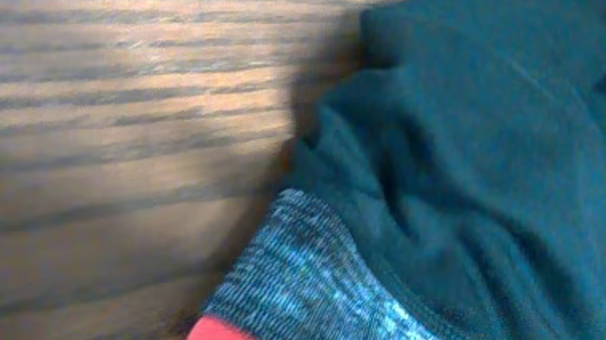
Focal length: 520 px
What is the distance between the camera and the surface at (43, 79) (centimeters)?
11.5
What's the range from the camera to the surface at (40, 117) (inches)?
4.4
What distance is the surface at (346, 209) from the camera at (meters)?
0.141
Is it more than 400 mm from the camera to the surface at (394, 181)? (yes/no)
no
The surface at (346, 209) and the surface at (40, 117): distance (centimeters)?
7.7
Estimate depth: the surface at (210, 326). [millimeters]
113
